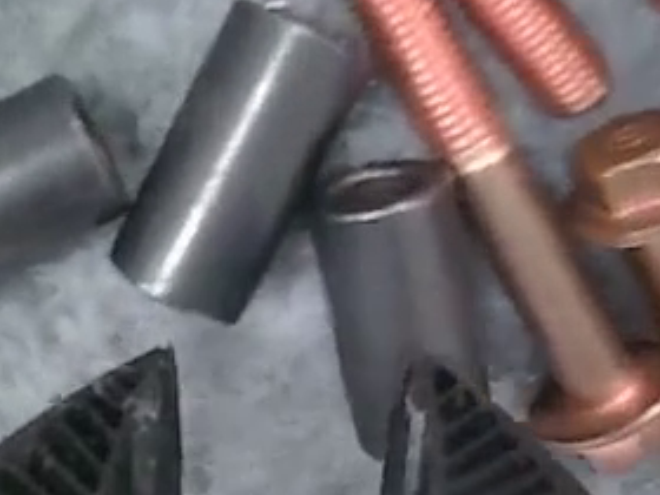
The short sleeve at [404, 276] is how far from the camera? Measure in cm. 12.3
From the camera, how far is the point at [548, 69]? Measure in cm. 13.1
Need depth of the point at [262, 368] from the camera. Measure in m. 0.140
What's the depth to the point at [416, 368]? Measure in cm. 12.3
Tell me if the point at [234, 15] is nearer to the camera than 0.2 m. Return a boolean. true
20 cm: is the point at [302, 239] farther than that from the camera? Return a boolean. false
